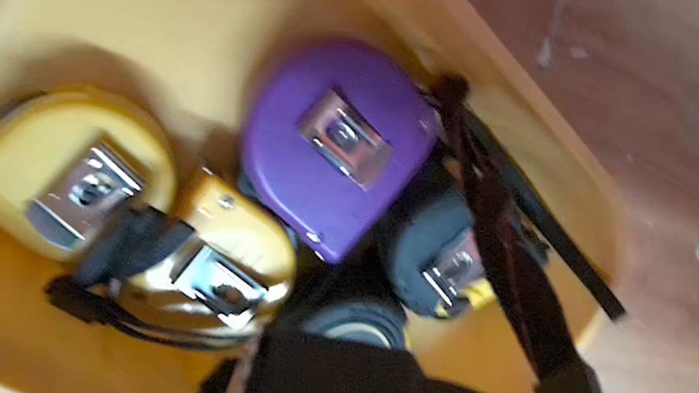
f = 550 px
The span of the purple tape measure near column 340, row 126 from edge to edge is 6.8 cm.
Judging by eye, the purple tape measure near column 340, row 126 is 19.8 cm from the camera.
